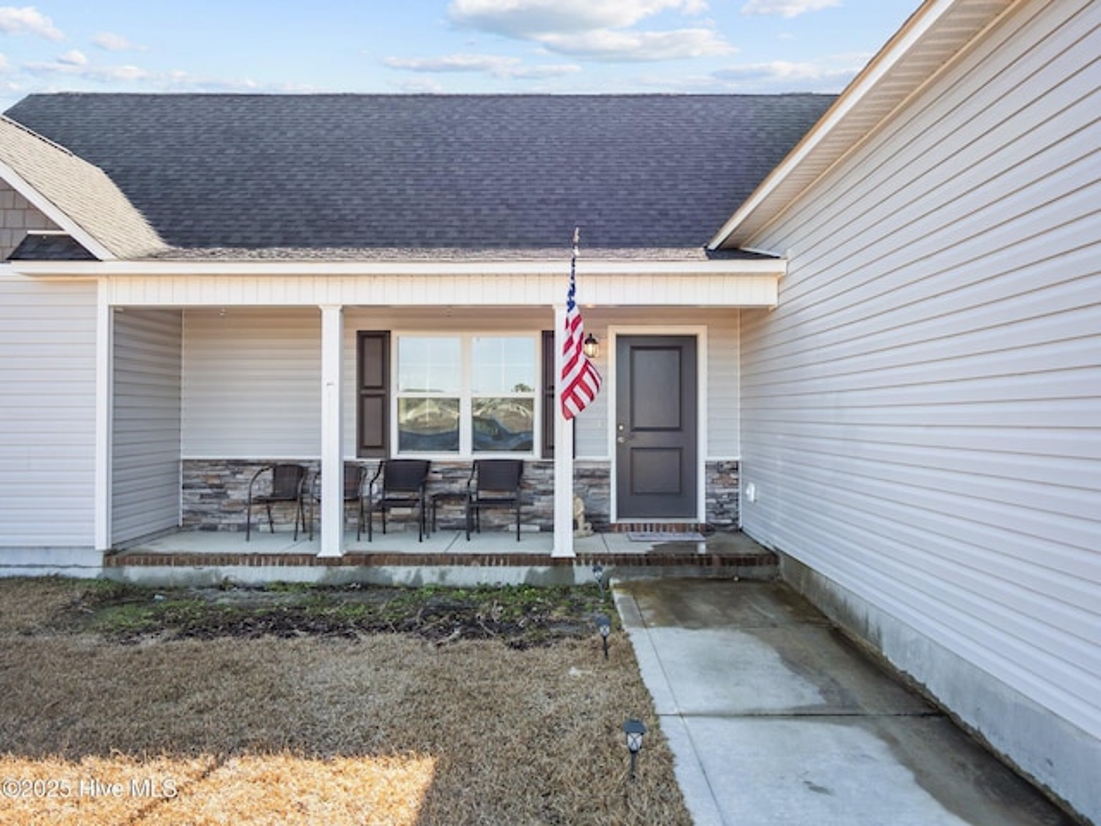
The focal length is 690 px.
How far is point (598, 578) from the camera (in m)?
5.771
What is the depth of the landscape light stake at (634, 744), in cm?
271.9
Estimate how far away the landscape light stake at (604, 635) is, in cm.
403.5
